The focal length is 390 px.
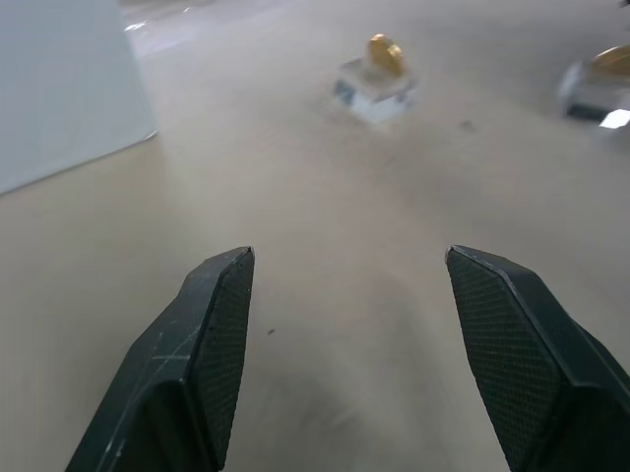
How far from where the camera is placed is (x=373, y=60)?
0.657ft

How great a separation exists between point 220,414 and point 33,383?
0.071m

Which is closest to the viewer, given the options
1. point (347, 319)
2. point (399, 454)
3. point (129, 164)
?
point (399, 454)

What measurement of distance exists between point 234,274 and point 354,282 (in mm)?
58

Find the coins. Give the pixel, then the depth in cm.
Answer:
(382, 53), 19.4 cm

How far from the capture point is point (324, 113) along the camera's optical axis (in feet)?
0.659

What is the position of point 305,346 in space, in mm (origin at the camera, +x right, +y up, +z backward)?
(-3, -33, -117)

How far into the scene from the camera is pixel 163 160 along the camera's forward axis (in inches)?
6.65

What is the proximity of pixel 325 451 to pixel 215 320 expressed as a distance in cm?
5.4

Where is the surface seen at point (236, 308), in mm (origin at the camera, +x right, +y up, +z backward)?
(-17, -16, -85)

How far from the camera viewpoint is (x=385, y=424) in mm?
103

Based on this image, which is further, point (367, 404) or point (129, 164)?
point (129, 164)

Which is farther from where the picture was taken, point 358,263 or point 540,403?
point 358,263

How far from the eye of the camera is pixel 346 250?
0.474ft

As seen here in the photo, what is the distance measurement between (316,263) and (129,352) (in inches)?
3.27

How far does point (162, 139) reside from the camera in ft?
0.580

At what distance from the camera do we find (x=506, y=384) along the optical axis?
71 millimetres

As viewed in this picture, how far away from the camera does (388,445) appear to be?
3.91 inches
